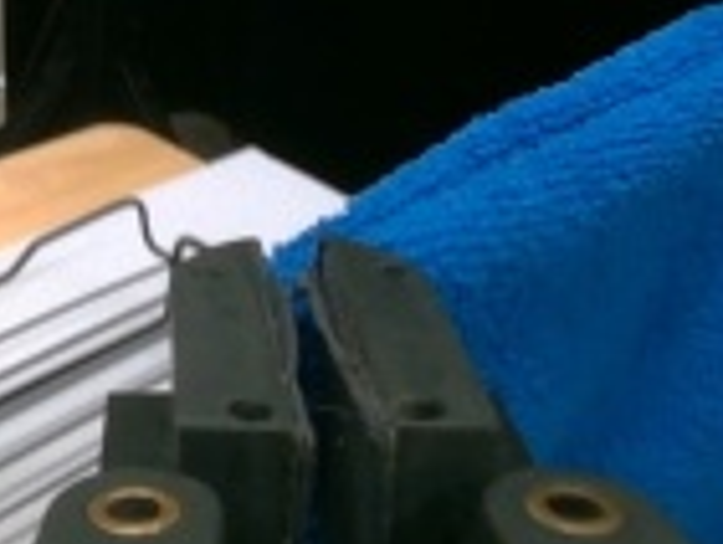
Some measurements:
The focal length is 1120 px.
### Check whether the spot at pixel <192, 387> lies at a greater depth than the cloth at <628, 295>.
no

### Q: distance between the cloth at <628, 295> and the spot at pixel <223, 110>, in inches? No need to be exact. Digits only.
60

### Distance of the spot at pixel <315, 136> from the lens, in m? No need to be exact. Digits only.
1.57

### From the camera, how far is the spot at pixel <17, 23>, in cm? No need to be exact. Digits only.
147

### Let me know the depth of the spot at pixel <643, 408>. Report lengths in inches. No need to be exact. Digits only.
7

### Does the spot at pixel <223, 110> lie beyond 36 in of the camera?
yes

